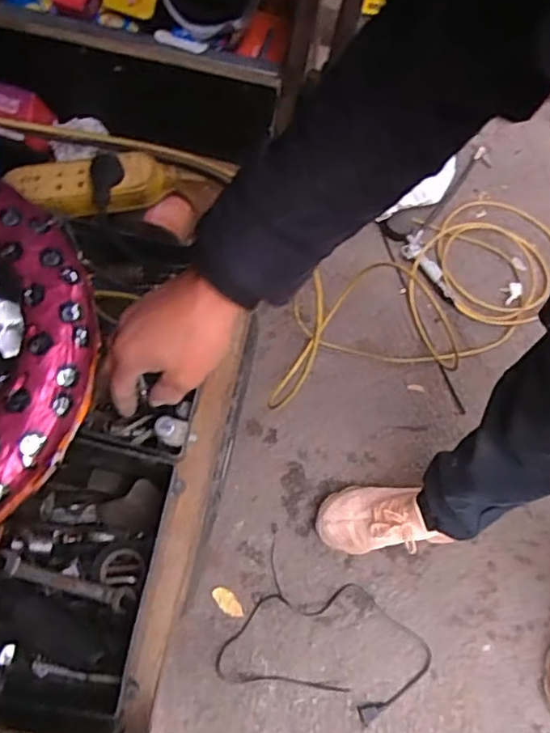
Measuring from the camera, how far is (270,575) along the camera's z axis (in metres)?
1.12

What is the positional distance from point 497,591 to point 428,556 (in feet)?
0.45

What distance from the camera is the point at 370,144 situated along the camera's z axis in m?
0.37

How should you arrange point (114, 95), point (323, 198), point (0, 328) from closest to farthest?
point (323, 198)
point (0, 328)
point (114, 95)

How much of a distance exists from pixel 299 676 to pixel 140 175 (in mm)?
864

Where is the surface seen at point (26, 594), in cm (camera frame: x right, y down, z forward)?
(-21.5, 19.5, 52.8)

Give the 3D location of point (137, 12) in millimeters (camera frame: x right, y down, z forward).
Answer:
(-162, -419, 675)

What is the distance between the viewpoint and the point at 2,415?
17.13 inches

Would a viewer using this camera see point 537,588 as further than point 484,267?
No

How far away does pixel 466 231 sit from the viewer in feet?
4.84

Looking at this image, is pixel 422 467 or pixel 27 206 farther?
pixel 422 467

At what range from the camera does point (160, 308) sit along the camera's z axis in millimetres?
441

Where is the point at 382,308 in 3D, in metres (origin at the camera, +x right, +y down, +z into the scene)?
(0.242, -0.134, 1.363)

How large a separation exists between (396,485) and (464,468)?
334 millimetres

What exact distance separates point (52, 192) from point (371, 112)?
1.292ft

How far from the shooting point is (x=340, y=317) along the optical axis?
52.12 inches

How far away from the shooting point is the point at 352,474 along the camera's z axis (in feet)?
3.96

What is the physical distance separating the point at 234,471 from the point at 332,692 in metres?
0.40

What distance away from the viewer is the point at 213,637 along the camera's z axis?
105.5cm

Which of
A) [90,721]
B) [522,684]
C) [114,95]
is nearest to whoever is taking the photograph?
[90,721]

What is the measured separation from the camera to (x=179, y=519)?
2.059 ft

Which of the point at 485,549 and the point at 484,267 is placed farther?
the point at 484,267

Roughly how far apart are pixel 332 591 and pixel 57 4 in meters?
1.00
